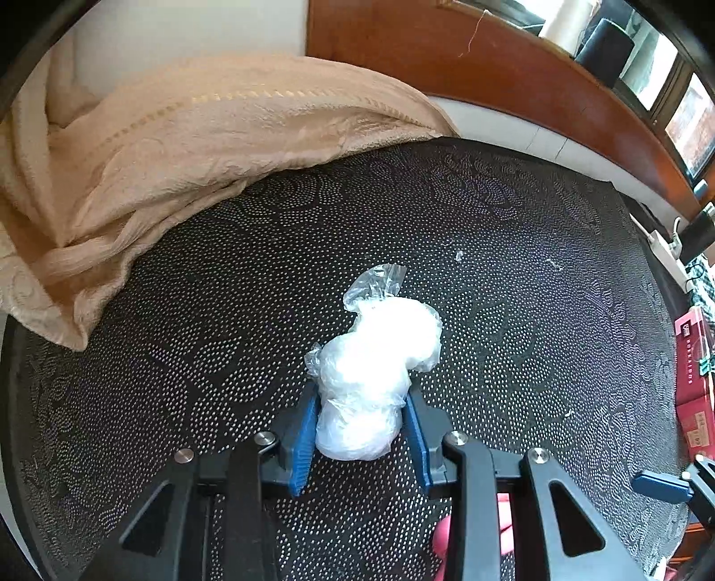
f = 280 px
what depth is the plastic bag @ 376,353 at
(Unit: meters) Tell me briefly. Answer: 0.100 m from the camera.
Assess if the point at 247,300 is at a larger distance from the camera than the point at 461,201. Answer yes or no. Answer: No.
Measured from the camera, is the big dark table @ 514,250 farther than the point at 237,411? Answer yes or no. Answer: Yes.
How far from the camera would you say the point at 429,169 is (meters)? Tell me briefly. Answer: About 0.213 m.
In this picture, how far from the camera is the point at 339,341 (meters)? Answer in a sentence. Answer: It's 0.104 m away.
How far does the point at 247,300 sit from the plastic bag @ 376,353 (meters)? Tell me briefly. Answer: About 0.088 m.
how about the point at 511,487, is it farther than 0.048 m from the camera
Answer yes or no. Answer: Yes.
